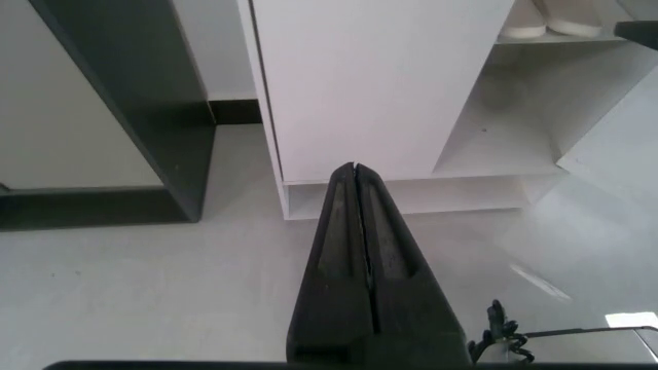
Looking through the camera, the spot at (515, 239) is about 62.3 centimeters away.
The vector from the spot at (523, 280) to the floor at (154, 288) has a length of 63.8 centimeters.
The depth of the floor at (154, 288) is 56.3 centimeters.
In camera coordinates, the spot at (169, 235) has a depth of 60.9 centimeters.
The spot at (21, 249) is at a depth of 58.6 centimeters.
